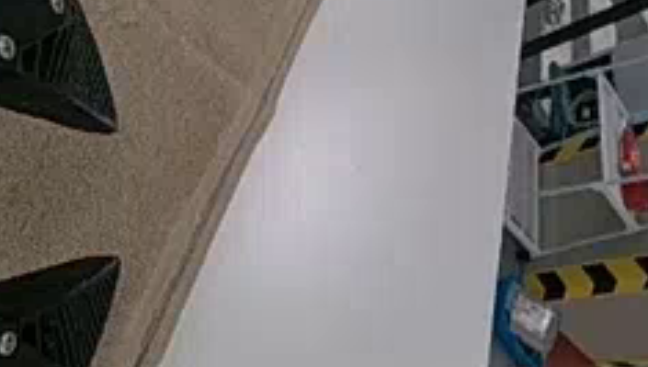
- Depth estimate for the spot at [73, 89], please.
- around 6.8 inches
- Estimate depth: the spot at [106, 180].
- around 10.6 inches
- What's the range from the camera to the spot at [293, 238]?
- around 14.0 inches
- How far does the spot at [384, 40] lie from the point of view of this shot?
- around 19.6 inches
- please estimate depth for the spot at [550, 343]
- around 86.0 inches
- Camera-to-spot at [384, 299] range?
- around 15.9 inches
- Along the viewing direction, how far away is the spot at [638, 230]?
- around 84.3 inches
